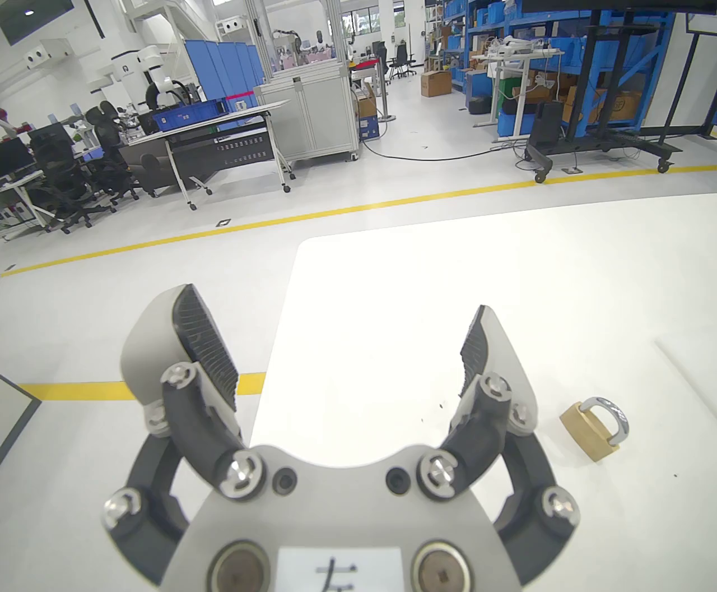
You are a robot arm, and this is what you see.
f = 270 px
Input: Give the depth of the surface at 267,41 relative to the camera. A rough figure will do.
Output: 2.6 meters
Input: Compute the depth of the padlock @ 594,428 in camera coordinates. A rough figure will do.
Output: 0.2 meters
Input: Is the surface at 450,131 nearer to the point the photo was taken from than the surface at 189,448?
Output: no
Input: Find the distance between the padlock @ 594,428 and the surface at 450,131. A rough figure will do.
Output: 3.8 meters
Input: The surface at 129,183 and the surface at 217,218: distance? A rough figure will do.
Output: 2.1 meters
